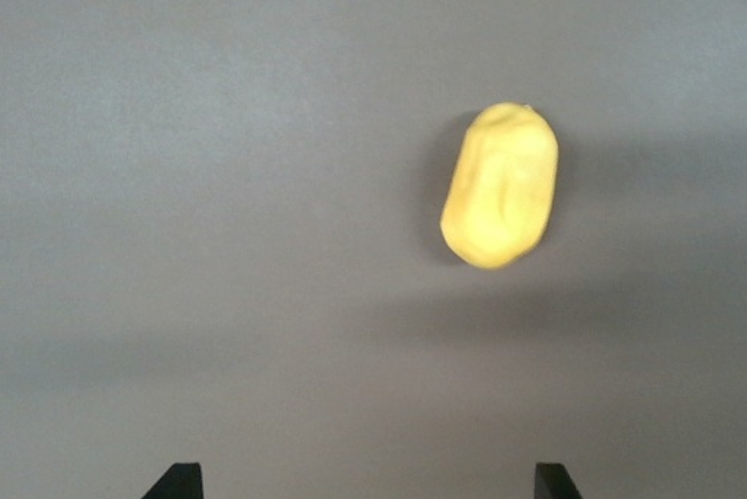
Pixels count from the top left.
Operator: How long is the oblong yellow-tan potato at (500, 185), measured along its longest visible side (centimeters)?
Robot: about 9.2 centimeters
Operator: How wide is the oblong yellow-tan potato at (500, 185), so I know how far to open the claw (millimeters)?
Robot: about 56 millimeters
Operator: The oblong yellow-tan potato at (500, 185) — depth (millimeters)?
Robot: about 304 millimeters
